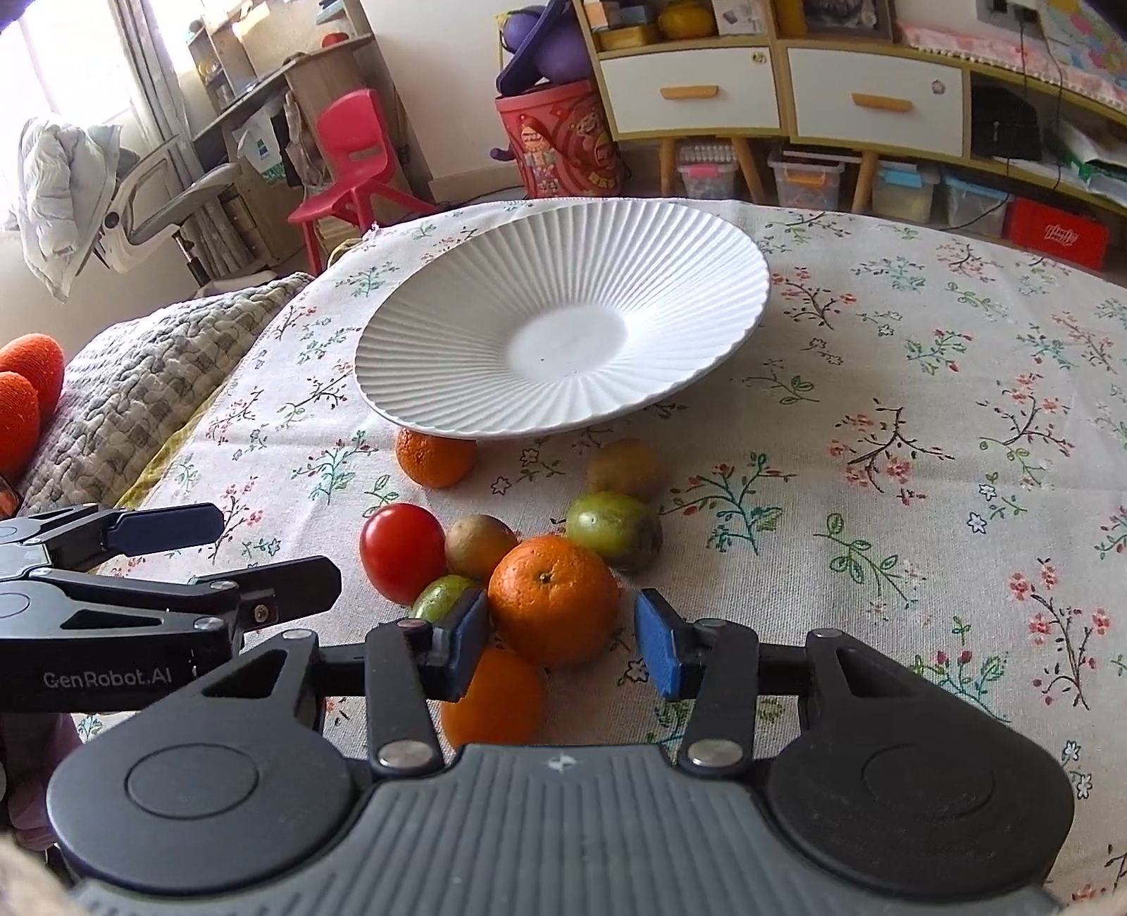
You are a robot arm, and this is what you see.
Q: If the image were flipped so that left becomes right, which side of the green fruit seen at (x=616, y=526) would the red tomato seen at (x=401, y=539) be on, right or left?
A: right
Q: A cursor meant for the red tomato seen at (x=401, y=539) was placed on the green fruit seen at (x=616, y=526) by mistake. Which direction, as seen in this photo, corrects it: right or left?
A: left
